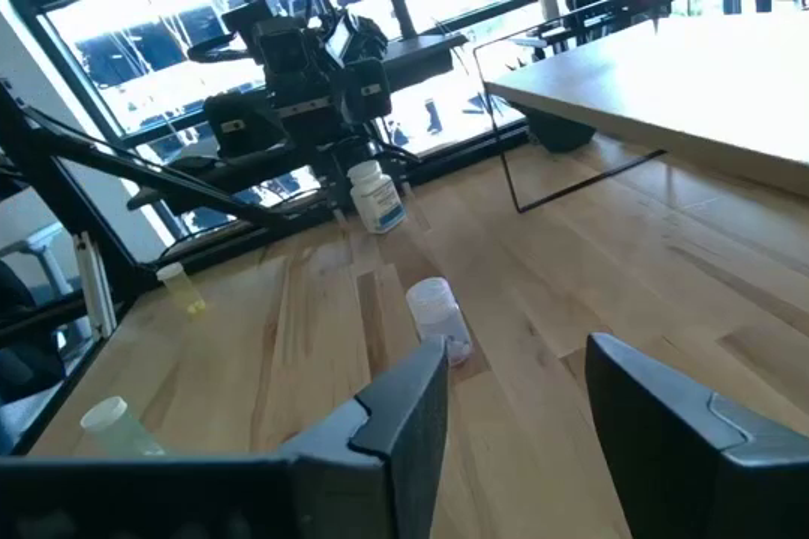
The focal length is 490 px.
> What is the separation between the fingertips and the white cap at <104, 413>? Measure in inches. Number only.
14.0
